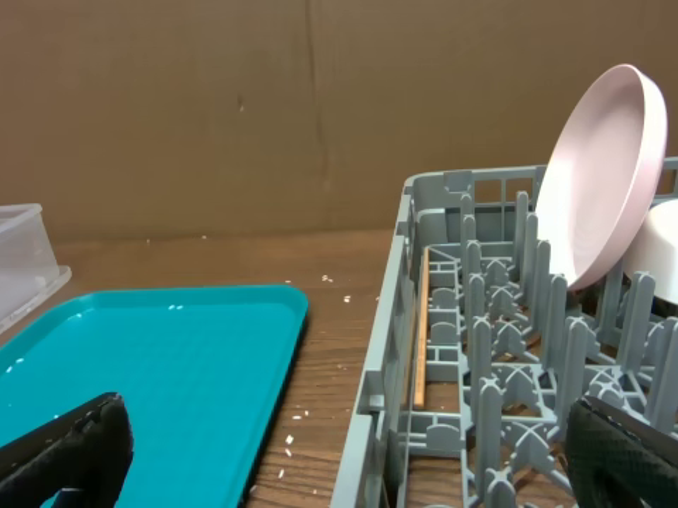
how far is point (355, 390) from point (541, 472) in real life
Round it.
0.15 m
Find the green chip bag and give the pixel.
Not found
Let me know the depth of point (519, 439). Round it.
0.26 m
Locate a thin wooden stick and estimate the distance from the camera (meters).
(421, 339), 0.37 m
